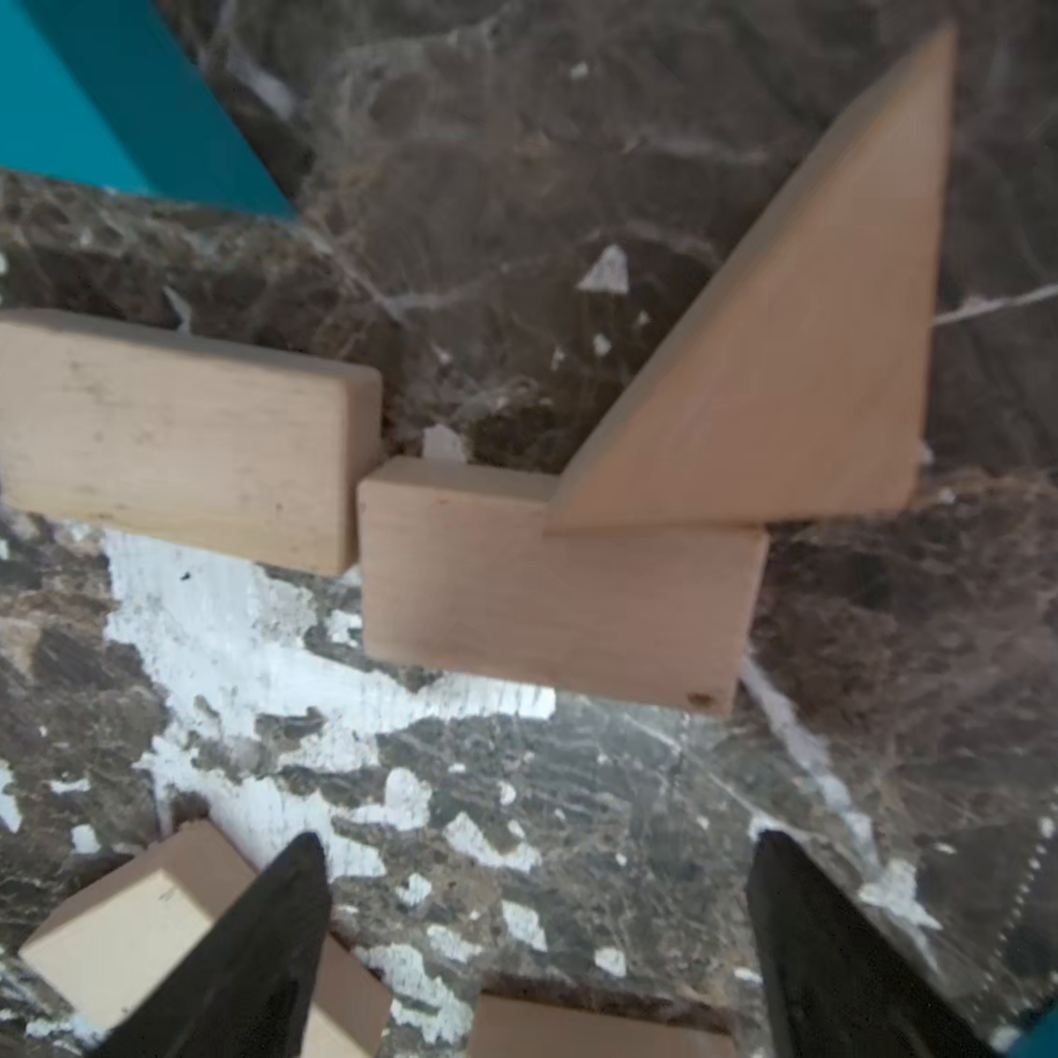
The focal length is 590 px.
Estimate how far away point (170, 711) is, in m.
0.130
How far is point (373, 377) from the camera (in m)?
0.091
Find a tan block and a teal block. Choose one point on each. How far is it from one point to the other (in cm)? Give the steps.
Tan block: at (198, 443), depth ≈ 8.9 cm
Teal block: at (63, 90), depth ≈ 6.2 cm
Difference across the image ≈ 3.0 cm
Depth difference = 8.9 - 6.2 = 2.7 cm
Total distance = √(difference across the image² + depth difference²) = √(3.0² + 2.7²) = 4.0 cm
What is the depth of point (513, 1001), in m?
0.143
